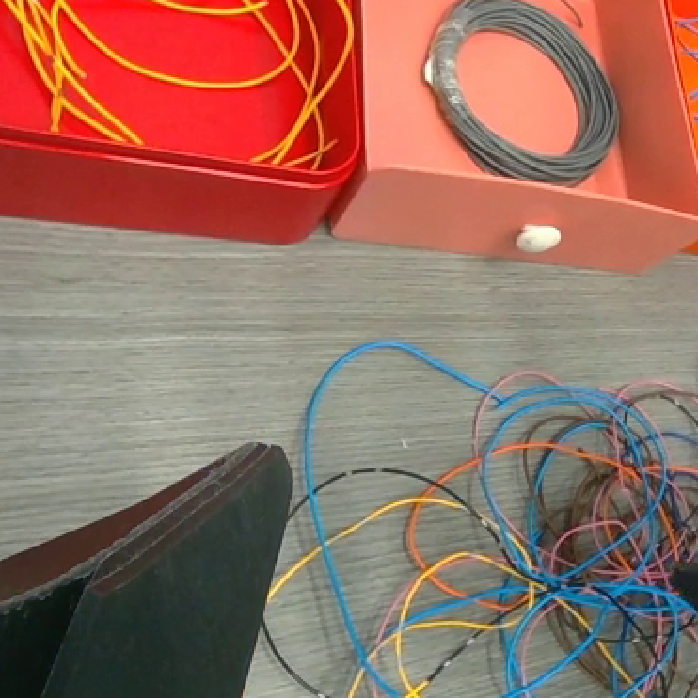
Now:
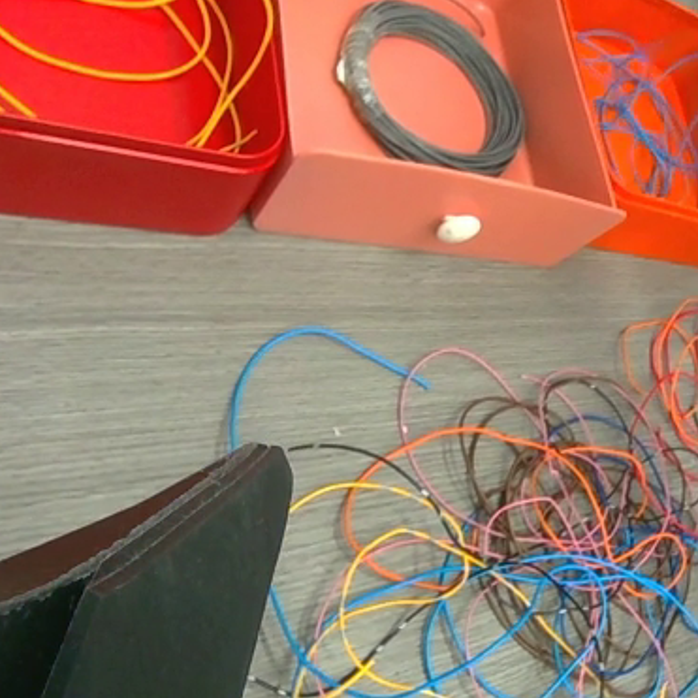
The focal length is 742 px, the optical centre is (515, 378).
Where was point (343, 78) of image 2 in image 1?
[430, 78]
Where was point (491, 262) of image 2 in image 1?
[575, 269]
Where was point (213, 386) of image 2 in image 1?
[285, 396]
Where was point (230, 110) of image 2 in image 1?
[314, 115]
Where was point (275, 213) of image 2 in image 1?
[353, 223]
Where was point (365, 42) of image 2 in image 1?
[455, 40]
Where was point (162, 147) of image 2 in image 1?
[239, 165]
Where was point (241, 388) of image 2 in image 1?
[313, 399]
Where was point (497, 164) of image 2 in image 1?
[586, 166]
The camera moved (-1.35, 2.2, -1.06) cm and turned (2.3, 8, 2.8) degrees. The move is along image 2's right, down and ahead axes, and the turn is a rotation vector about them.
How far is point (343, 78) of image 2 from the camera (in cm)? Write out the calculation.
In image 1: (430, 78)
Lens distortion: small
With the camera's turn undone = (430, 78) rotated by (-2.3, -8, -2.8) degrees = (311, 112)
Shift in y = 112 − 78 = 34 px
Pixels from centre = 112 − 378 = -266 px
Depth = (focal length × move down − pixels from centre × move ahead) ÷ shift = (742 × 2.2 − (-266) × (-1.06)) ÷ 34 = (1632.4 − 281.96) ÷ 34 = 1350.44 ÷ 34 = 39.7 cm
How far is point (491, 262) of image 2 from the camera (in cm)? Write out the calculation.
In image 1: (575, 269)
Lens distortion: small
With the camera's turn undone = (575, 269) rotated by (-2.3, -8, -2.8) degrees = (467, 299)
Shift in y = 299 − 262 = 37 px
Pixels from centre = 299 − 378 = -79 px
Depth = (focal length × move down − pixels from centre × move ahead) ÷ shift = (742 × 2.2 − (-79) × (-1.06)) ÷ 37 = (1632.4 − 83.74) ÷ 37 = 1548.66 ÷ 37 = 41.9 cm
